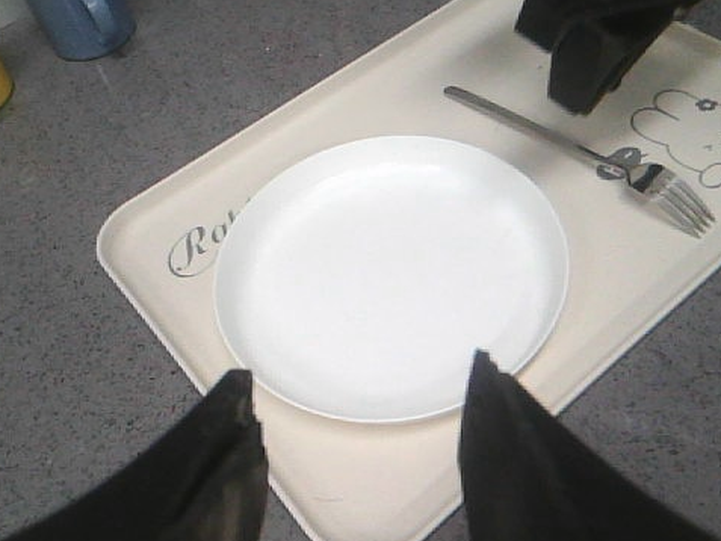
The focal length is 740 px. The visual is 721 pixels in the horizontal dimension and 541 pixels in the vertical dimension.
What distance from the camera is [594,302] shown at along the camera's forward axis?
372mm

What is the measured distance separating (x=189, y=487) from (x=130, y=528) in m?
0.01

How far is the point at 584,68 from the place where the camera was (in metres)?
0.37

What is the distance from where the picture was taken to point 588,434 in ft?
1.09

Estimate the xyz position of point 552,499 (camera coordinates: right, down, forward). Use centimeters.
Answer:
(2.1, 2.6, 8.4)

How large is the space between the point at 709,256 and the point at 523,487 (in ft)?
1.07

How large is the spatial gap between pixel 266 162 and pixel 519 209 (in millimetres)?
164

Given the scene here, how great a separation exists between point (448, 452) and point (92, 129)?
1.122 ft

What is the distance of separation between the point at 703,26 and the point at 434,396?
12.74 inches

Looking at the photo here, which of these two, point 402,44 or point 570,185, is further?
point 402,44

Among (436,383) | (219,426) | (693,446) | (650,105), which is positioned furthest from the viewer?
(650,105)

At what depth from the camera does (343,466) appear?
1.116 feet

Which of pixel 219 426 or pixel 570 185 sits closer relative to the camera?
pixel 219 426

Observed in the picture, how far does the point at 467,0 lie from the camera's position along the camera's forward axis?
1.750ft

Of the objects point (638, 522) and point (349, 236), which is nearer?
point (638, 522)

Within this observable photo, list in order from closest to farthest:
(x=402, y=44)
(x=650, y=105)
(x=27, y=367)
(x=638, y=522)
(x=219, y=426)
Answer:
(x=638, y=522) < (x=219, y=426) < (x=27, y=367) < (x=650, y=105) < (x=402, y=44)

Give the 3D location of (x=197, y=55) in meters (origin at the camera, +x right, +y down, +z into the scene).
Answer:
(-0.122, -0.162, 0.556)

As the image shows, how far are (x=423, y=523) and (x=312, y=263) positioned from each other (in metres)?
0.15

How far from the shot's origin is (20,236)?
1.522ft

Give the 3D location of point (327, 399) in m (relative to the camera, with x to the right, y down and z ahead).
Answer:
(-0.016, 0.062, 0.357)

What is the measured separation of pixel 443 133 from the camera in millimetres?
463

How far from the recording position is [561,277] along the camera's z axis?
1.209 feet

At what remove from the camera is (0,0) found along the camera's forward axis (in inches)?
23.99
